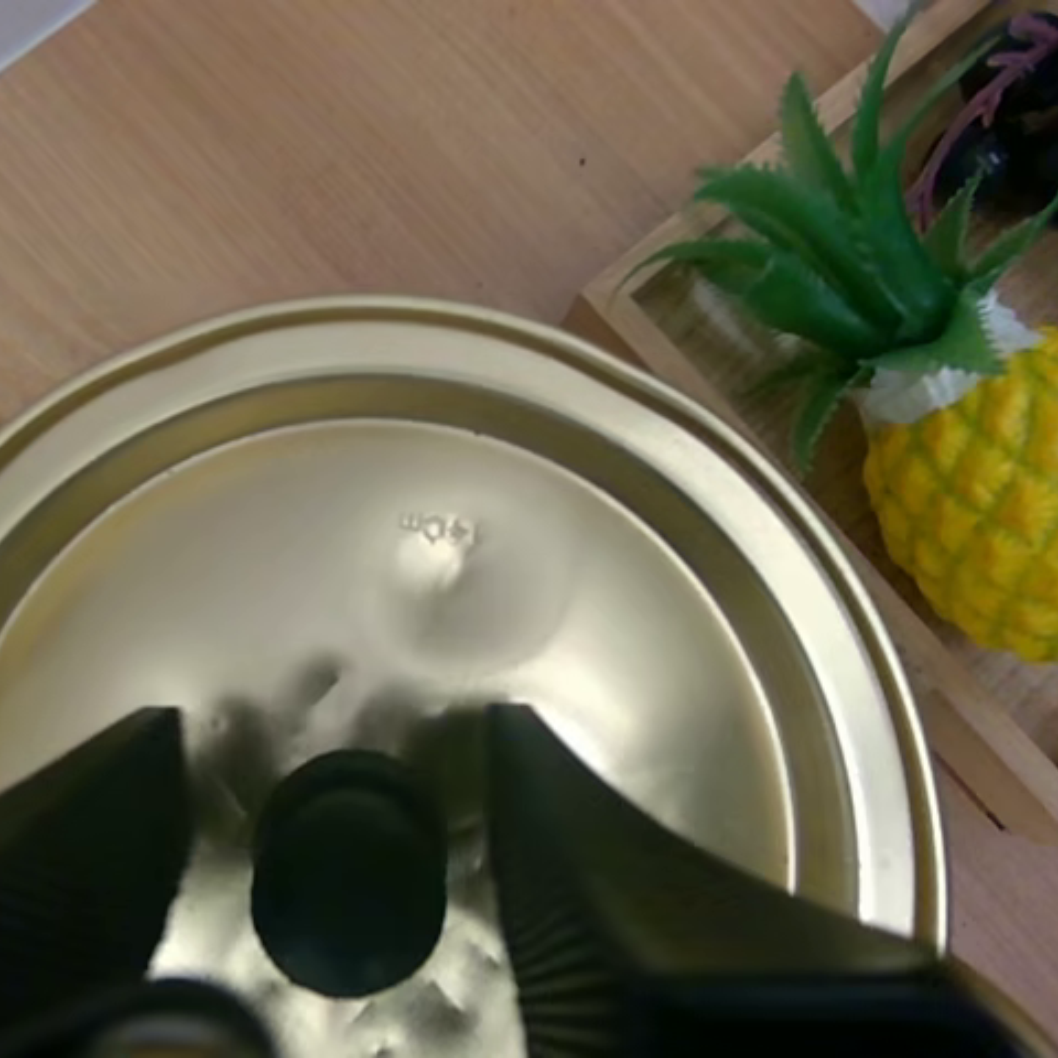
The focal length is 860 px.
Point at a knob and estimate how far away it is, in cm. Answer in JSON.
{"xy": [349, 871], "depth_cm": 9.6}
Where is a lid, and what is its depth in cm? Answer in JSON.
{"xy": [435, 554], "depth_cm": 13.6}
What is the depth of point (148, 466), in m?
0.137
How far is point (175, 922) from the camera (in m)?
0.119
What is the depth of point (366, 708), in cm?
12.9
